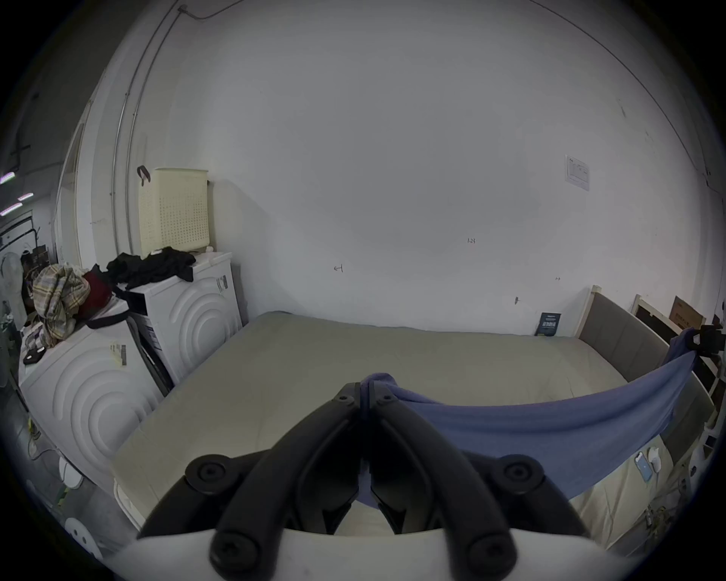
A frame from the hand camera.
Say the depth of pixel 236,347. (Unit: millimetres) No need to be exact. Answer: 818 mm
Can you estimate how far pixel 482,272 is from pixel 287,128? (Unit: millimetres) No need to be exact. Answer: 1244 mm
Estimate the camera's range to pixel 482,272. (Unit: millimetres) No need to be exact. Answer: 973 mm
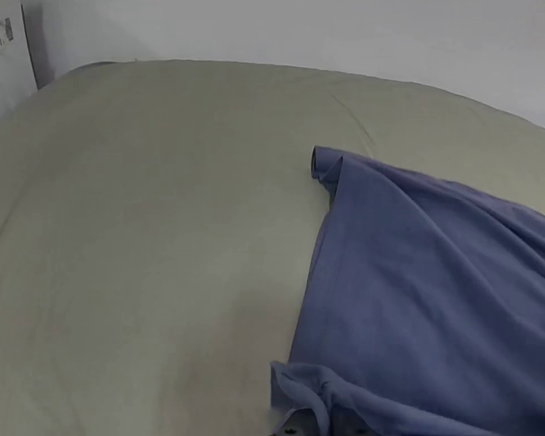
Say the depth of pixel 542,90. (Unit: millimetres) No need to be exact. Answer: 698 mm
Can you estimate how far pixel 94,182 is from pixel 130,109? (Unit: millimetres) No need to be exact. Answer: 221 mm
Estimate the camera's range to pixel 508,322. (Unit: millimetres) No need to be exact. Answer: 197 mm
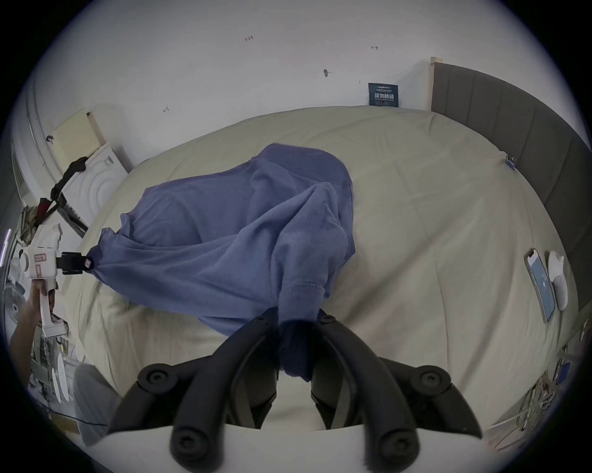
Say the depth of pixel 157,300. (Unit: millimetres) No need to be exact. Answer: 163 mm
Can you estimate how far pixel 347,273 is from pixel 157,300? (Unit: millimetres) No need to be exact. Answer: 235 mm
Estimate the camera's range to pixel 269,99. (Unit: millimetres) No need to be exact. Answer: 740 mm
